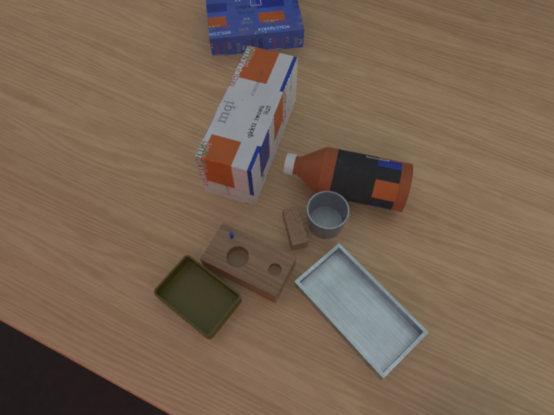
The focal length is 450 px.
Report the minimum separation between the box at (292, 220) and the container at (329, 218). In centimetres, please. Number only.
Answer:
0.7
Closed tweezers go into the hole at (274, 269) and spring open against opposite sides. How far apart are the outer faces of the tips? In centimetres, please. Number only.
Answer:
1.7
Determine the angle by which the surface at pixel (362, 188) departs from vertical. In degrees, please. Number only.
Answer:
37
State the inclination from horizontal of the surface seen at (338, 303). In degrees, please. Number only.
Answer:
0
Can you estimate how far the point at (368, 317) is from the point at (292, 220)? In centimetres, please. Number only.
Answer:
16.3
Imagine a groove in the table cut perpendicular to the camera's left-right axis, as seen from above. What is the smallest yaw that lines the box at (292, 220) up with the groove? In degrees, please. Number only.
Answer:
13
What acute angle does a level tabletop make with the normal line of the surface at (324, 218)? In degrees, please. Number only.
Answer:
90
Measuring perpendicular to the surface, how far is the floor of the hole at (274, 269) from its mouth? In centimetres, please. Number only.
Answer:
0.9
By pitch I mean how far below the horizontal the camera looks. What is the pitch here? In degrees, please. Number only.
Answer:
64
